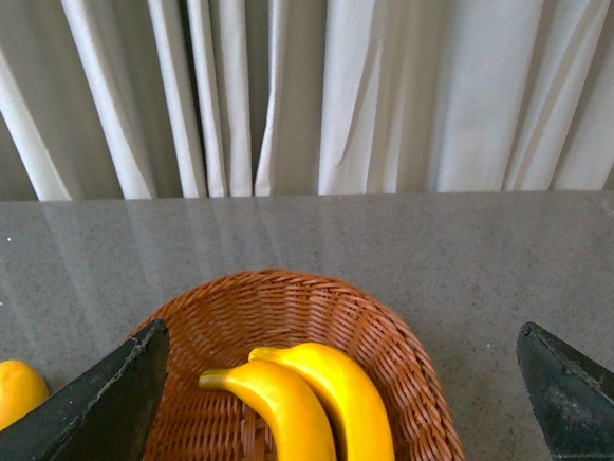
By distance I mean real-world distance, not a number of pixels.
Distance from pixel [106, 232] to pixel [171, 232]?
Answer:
Estimated: 9 cm.
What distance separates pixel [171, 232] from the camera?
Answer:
Somewhere near 58 cm.
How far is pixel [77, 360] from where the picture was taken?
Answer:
Maybe 39 cm.
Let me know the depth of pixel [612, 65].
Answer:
Roughly 54 cm from the viewpoint.
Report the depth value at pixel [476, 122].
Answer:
The depth is 59 cm.
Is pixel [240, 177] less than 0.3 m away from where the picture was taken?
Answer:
No
